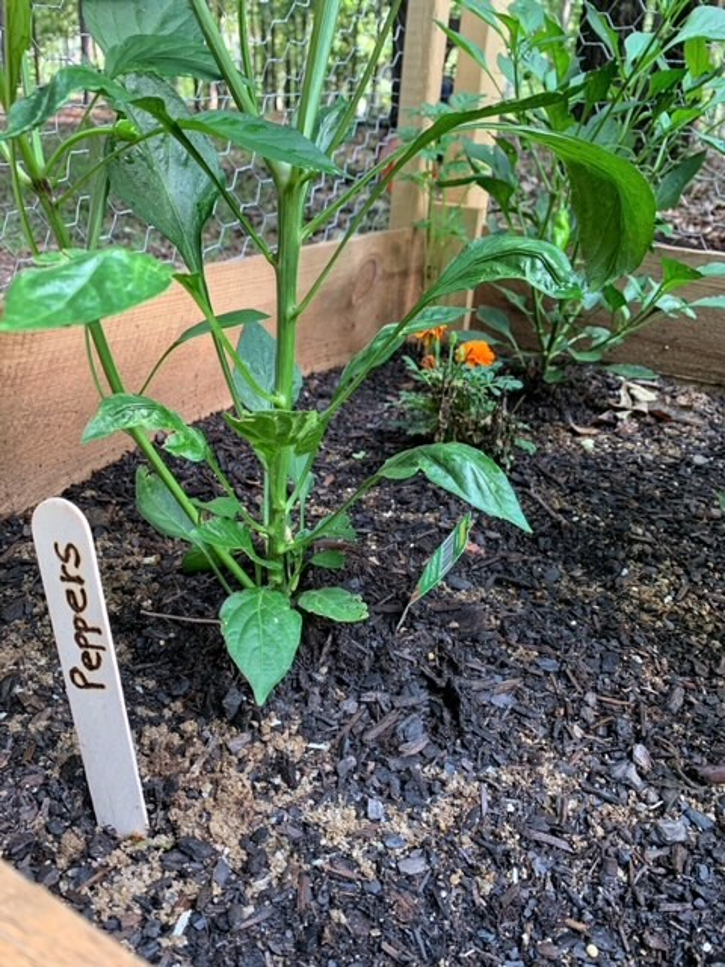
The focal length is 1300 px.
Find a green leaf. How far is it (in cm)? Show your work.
Pixel: (166, 174)
Endpoints: (141, 77), (192, 271)
Apparent size = √((192 − 141)² + (271 − 77)²) = 201 px
True size ≈ 9.1 cm
Distance from the camera = focal length × true size ÷ apparent size = 1300 × 9.1 ÷ 201 = 58.9 cm
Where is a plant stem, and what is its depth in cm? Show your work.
Pixel: (286, 357)
Endpoints: (277, 559), (292, 179)
Apparent size = √((292 − 277)² + (559 − 179)²) = 380 px
True size ≈ 17.3 cm
Distance from the camera = focal length × true size ÷ apparent size = 1300 × 17.3 ÷ 380 = 59.2 cm
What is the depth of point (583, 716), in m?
0.650
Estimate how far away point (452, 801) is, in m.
0.603
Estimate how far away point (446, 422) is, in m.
0.873
